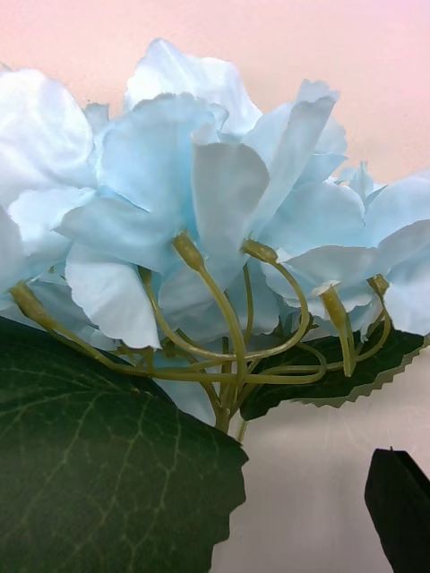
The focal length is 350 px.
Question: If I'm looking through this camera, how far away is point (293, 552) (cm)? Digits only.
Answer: 14.4

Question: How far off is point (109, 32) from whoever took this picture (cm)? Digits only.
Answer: 16.1

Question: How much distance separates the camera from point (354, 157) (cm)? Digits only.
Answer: 16.7

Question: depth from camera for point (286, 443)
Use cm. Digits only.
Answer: 14.8

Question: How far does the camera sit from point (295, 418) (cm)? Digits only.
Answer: 15.0

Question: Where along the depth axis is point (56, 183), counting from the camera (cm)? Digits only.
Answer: 7.5

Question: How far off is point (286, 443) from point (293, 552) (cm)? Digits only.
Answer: 4.4

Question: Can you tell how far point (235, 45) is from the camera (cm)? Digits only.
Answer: 16.7

